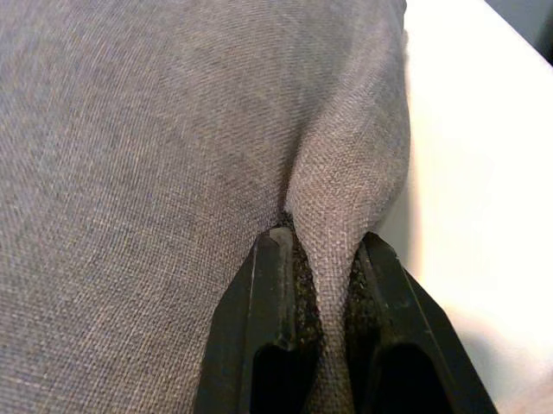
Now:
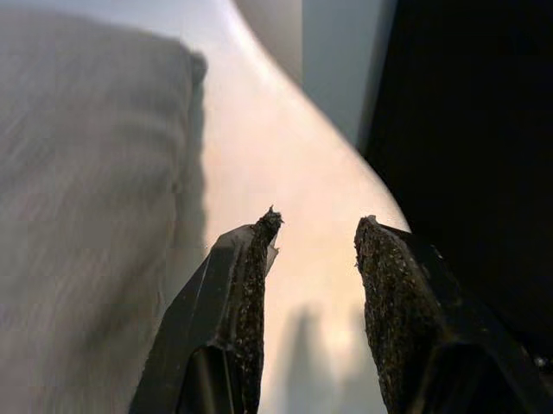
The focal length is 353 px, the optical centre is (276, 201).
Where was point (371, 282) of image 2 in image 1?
on the gripper
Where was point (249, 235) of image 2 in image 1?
on the gripper
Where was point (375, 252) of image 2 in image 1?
on the gripper
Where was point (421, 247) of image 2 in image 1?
on the gripper
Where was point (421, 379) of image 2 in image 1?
on the gripper
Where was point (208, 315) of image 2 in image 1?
on the gripper
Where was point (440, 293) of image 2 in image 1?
on the gripper
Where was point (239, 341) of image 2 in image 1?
on the gripper
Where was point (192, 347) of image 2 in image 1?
on the gripper
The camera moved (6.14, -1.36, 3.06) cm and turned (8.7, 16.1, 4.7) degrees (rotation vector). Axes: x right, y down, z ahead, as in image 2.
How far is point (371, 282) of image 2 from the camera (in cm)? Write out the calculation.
Same point in image 1: it moves with the camera, so can't triangulate
Estimated depth ≈ 9.4 cm
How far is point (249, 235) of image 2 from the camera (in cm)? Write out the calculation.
Same point in image 1: it moves with the camera, so can't triangulate
Estimated depth ≈ 8.9 cm
